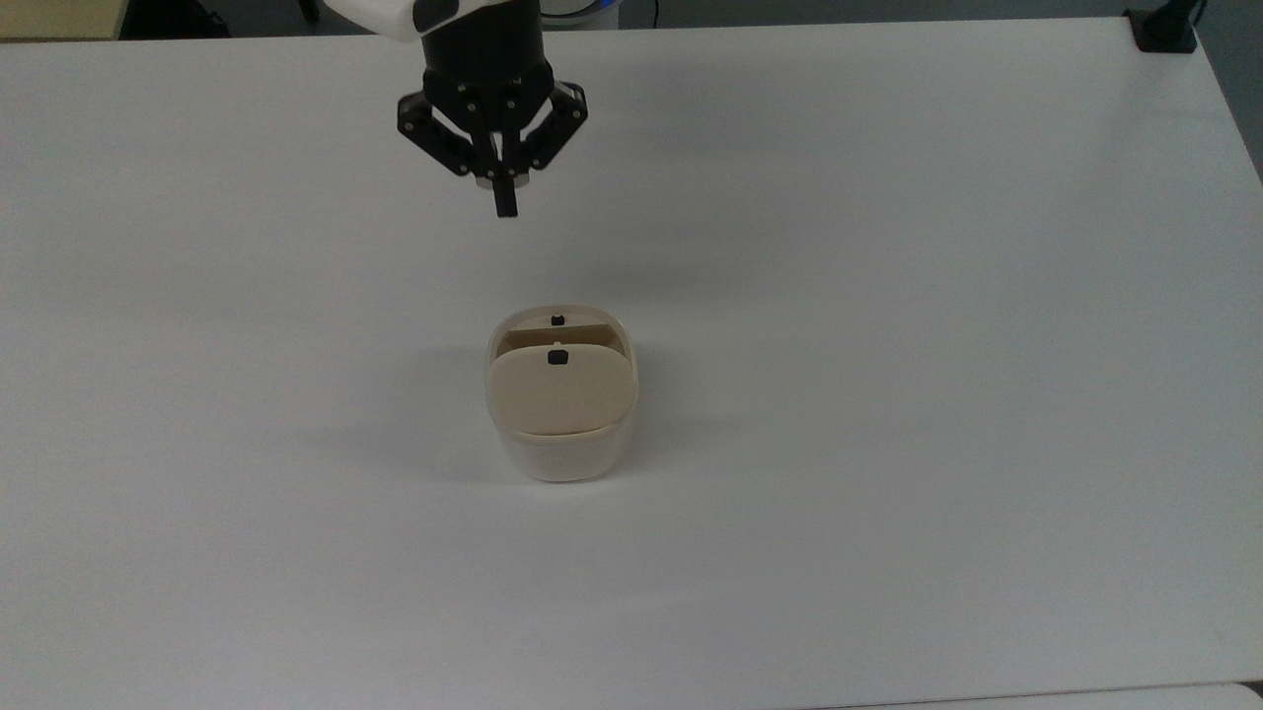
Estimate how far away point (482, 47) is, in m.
0.511
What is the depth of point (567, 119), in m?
0.585
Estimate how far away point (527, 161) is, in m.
0.613
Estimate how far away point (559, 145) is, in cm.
60.0
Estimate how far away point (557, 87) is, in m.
0.580
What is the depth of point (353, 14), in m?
0.459
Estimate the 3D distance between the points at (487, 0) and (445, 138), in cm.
13.2
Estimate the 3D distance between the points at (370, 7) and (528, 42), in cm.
10.7
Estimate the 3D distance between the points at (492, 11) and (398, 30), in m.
0.074
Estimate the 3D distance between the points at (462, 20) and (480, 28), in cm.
1.1
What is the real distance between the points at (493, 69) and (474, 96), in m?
0.045
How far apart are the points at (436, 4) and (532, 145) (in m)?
0.161
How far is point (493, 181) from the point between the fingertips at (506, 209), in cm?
3.7
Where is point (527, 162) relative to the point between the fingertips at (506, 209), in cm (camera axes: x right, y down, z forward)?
2.0, -2.6, -4.0
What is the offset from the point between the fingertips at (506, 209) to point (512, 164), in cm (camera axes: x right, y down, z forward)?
1.1, -2.4, -4.6
